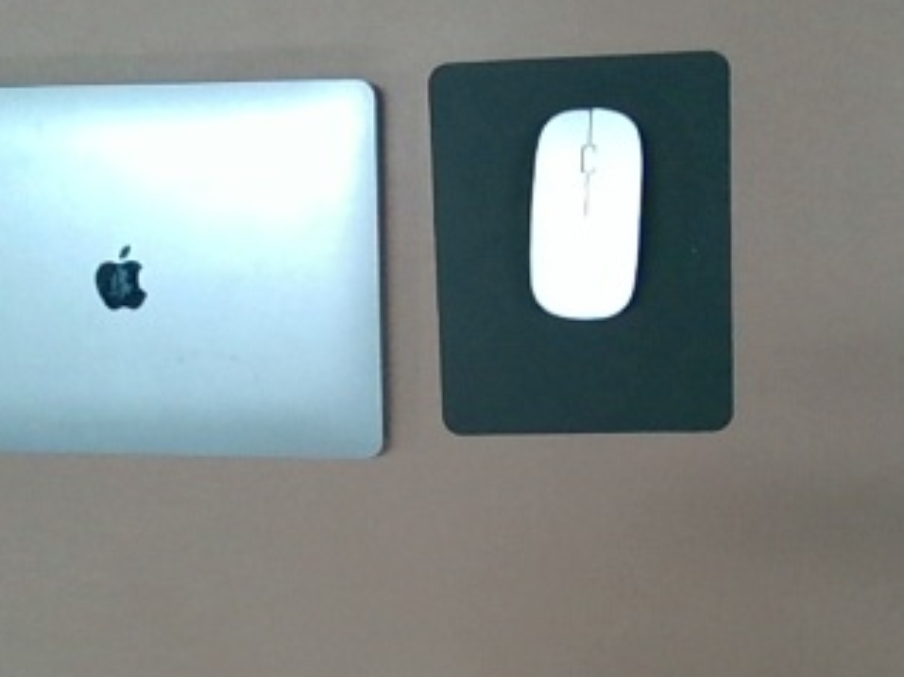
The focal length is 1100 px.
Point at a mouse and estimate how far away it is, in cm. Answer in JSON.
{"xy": [588, 160], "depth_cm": 59.2}
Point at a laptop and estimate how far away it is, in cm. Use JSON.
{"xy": [120, 267], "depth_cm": 63.0}
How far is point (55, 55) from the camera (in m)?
0.622
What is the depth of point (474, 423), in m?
0.633
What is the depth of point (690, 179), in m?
0.603
